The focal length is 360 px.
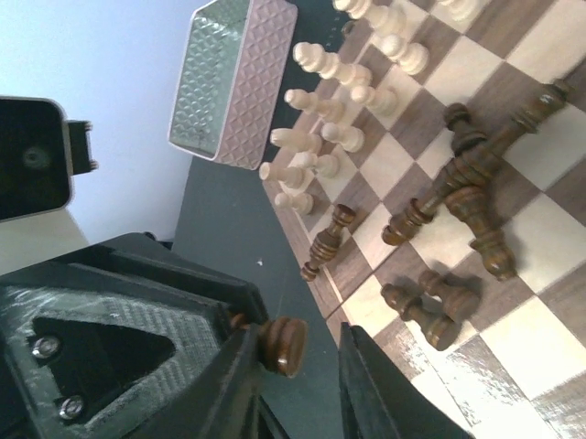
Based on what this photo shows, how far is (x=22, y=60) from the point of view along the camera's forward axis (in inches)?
17.89

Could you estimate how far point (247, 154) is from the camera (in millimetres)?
366

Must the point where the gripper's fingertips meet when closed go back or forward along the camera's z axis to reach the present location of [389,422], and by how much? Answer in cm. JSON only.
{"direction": "back", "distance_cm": 4.4}

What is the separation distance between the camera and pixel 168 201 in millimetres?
616

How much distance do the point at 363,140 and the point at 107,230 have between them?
497mm

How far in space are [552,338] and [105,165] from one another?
57.6 cm

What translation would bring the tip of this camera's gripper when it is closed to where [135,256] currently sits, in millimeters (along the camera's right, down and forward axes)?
(-59, -20, 34)

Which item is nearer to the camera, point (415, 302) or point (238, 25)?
point (415, 302)

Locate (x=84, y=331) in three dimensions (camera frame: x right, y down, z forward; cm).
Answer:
(-6.8, 3.7, 11.8)

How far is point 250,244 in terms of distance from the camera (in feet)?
1.244

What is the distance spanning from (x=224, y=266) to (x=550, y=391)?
1.099 ft

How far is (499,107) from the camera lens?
0.164 metres

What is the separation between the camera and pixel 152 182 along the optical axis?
1.940 ft

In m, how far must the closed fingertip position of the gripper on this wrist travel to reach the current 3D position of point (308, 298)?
0.203

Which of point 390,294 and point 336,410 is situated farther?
point 336,410

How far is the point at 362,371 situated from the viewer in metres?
0.067

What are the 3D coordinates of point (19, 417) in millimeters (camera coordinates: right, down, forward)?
(-90, 66, 119)

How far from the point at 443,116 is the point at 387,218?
0.062 metres

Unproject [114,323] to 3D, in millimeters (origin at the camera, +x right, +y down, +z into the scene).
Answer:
(-50, 30, 102)

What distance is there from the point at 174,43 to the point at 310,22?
295mm

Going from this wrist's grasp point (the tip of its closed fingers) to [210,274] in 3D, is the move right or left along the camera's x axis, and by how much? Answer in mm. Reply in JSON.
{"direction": "left", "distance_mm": 28}

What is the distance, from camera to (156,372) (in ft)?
0.336

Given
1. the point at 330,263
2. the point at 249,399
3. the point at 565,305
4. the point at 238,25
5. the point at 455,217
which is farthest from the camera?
the point at 238,25

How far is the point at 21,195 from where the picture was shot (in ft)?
0.433

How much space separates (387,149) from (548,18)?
9.2 centimetres

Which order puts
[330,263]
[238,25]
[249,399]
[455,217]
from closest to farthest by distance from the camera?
[249,399], [455,217], [330,263], [238,25]
